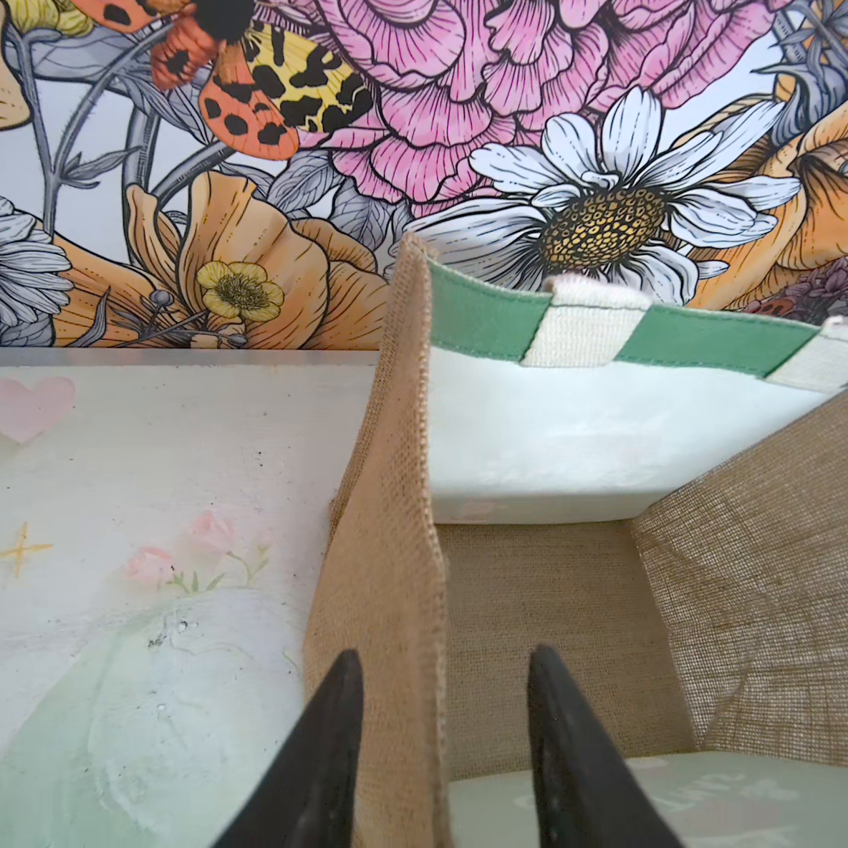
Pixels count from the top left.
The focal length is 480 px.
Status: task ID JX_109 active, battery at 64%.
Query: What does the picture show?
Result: A robot gripper is positioned over an open, empty brown woven bag with green trim, on a pale surface in front of a colourful floral backdrop.
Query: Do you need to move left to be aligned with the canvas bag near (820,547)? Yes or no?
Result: no
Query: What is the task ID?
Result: The task ID is JX_109.
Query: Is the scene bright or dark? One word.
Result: Bright
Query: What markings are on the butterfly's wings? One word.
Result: Spots
